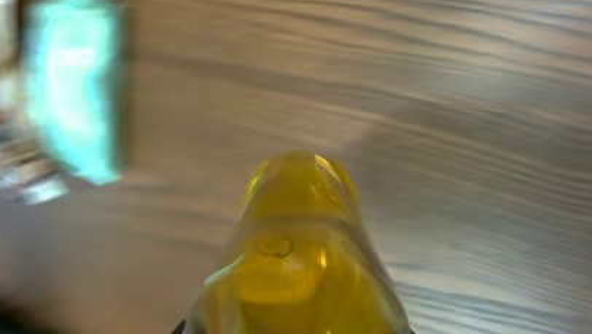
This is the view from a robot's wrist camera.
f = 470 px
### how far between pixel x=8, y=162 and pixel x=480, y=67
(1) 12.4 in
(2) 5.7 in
(1)

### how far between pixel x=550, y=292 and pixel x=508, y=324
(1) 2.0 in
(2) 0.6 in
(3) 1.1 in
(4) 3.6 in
(3)

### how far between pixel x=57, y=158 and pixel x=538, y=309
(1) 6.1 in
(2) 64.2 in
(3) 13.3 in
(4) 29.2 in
(3)

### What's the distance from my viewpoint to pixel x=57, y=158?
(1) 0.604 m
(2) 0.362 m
(2)

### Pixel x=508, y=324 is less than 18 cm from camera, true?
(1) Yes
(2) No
(2)

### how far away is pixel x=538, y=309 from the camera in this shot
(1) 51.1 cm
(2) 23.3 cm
(2)

